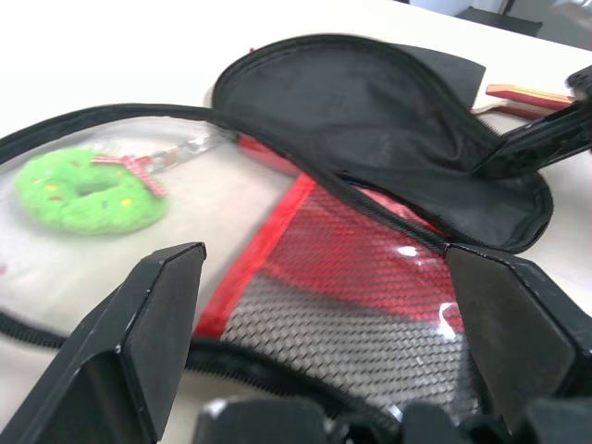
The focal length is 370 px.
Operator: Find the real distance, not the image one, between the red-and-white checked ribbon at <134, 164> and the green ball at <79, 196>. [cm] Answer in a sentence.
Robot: Measured in 3D, the distance from the red-and-white checked ribbon at <134, 164> to the green ball at <79, 196> is 4.0 cm.
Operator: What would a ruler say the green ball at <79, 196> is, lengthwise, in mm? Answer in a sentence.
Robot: A ruler laid along the green ball at <79, 196> would read about 68 mm.
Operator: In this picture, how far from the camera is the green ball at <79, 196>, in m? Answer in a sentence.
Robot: From where the picture was taken, the green ball at <79, 196> is about 0.179 m away.
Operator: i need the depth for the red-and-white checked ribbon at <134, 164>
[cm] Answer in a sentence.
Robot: Looking through the camera, the red-and-white checked ribbon at <134, 164> is about 21.0 cm away.
